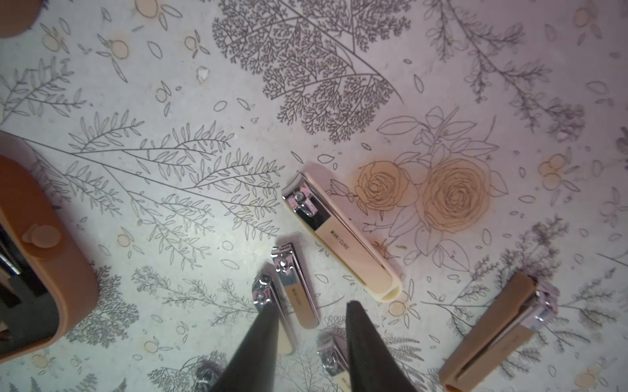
Please estimate how far the brown case at (x=60, y=266) lies ahead of the gripper tips along its pointing axis. -> The forward offset of the brown case at (x=60, y=266) from the gripper's fingertips along the approach axis is 2.8 centimeters.
Should the TCP slide left or right to align with the brown case at (x=60, y=266)? -> The brown case at (x=60, y=266) is positioned to the gripper's left.
